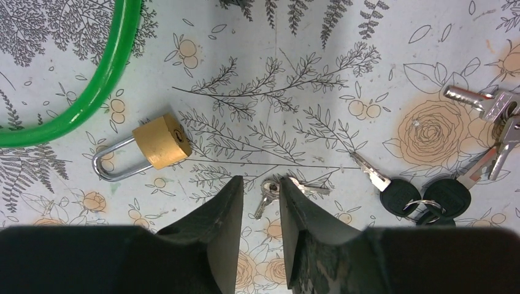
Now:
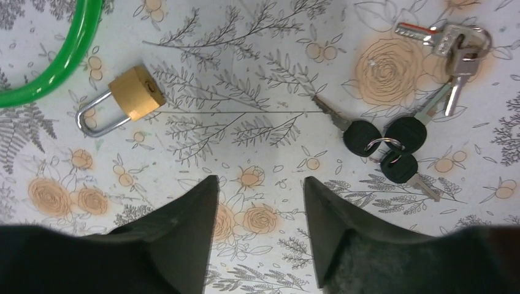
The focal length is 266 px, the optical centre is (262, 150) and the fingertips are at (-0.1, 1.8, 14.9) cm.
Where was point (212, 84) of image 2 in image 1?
[244, 134]
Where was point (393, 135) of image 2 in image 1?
[433, 197]
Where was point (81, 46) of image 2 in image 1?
[106, 90]
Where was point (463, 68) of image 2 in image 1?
[514, 135]
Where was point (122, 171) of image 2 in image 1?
[138, 216]
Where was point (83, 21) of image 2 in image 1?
[111, 65]
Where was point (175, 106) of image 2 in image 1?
[202, 155]
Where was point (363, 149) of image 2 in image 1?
[400, 208]
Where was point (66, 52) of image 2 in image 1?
[89, 95]
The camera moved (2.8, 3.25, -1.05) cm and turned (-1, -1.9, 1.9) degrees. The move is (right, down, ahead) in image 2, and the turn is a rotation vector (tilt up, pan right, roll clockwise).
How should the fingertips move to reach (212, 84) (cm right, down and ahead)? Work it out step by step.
Match in image 1: (244, 134)
Lens distortion: small
Without the rotation = (244, 134) rotated by (1, 1.9, -1.9) degrees = (252, 130)
Parallax in y = 130 − 84 = 46 px
Pixels from centre = 130 − 150 = -20 px
Depth = (focal length × move down − pixels from centre × move ahead) ÷ parallax = (266 × 3.25 − (-20) × (-1.05)) ÷ 46 = (864.5 − 21) ÷ 46 = 843.5 ÷ 46 = 18.3 cm
Right of the camera = (x − centre x) × depth ÷ focal length = (212 − 262) × 18.3 ÷ 266 = -3.4 cm
Down from the camera = (y − centre y) × depth ÷ focal length = (84 − 150) × 18.3 ÷ 266 = -4.5 cm
From the fingertips = (right, down, depth) − fingertips = (-3.4, -4.5, 18.3) − (-0.1, 1.8, 14.9) = (-3.3, -6.3, 3.4) cm
Between the fingers? no
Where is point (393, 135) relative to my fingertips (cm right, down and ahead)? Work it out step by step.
Match in image 1: (433, 197)
Lens distortion: small
Without the rotation = (433, 197) rotated by (1, 1.9, -1.9) degrees = (447, 187)
Parallax in x = 447 − 393 = 54 px
Pixels from centre = 447 − 262 = 185 px
Depth = (focal length × move right − pixels from centre × move ahead) ÷ parallax = (266 × 2.8 − 185 × (-1.05)) ÷ 54 = (744.8 − (-194.25)) ÷ 54 = 939.05 ÷ 54 = 17.4 cm
Right of the camera = (x − centre x) × depth ÷ focal length = (393 − 262) × 17.4 ÷ 266 = 8.6 cm
Down from the camera = (y − centre y) × depth ÷ focal length = (135 − 150) × 17.4 ÷ 266 = -1.0 cm
From the fingertips = (right, down, depth) − fingertips = (8.6, -1.0, 17.4) − (-0.1, 1.8, 14.9) = (8.7, -2.8, 2.5) cm
Between the fingers? no
